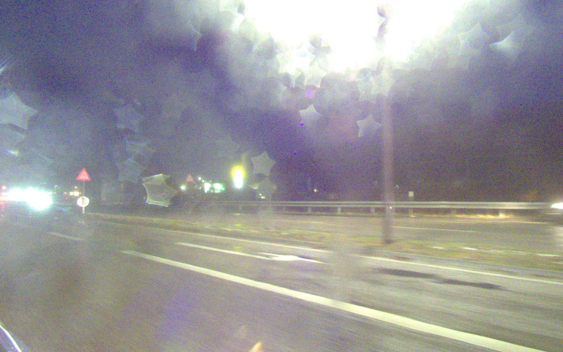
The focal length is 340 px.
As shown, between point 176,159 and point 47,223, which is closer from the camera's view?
point 47,223

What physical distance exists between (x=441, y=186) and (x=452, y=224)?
6993 mm

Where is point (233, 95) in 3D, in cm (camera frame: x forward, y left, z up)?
(232, 33, 54)

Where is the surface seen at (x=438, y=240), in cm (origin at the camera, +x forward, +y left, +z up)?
(866, -406, -164)

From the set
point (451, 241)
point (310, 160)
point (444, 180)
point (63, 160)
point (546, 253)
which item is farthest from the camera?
point (310, 160)

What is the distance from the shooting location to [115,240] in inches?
397

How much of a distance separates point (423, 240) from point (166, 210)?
26.0m

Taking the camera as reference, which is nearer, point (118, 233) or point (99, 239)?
point (99, 239)

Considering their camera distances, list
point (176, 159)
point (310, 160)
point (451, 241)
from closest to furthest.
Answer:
point (451, 241)
point (176, 159)
point (310, 160)

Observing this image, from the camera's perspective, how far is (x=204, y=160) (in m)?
28.5

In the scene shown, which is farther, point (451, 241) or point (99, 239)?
point (99, 239)

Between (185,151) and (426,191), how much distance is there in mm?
18643

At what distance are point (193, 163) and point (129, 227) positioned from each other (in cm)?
1457

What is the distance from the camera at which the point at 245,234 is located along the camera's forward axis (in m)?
9.96

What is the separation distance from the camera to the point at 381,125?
8.06 meters

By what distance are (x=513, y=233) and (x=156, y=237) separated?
36.0 feet

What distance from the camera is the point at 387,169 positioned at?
26.1 feet

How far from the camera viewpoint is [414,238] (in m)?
8.61

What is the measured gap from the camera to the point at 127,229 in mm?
13069

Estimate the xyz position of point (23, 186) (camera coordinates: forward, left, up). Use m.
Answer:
(79.93, 61.01, -2.40)

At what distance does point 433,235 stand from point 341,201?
43.0 feet

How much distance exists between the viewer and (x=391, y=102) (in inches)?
319

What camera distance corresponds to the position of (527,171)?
1871 cm
